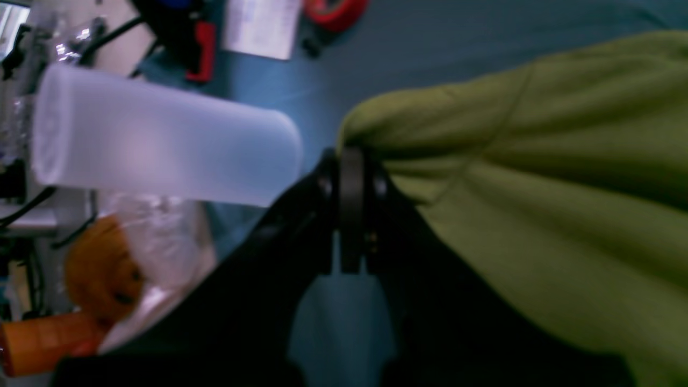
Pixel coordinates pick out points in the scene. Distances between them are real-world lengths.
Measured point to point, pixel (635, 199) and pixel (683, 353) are 6.1 centimetres apart.
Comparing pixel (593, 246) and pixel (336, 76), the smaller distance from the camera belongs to pixel (593, 246).
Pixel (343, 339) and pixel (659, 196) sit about 19.1 centimetres from each other.
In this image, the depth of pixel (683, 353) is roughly 10.8 centimetres.
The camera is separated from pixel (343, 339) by 20.9 centimetres.
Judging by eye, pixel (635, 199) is 11.8 centimetres from the camera.
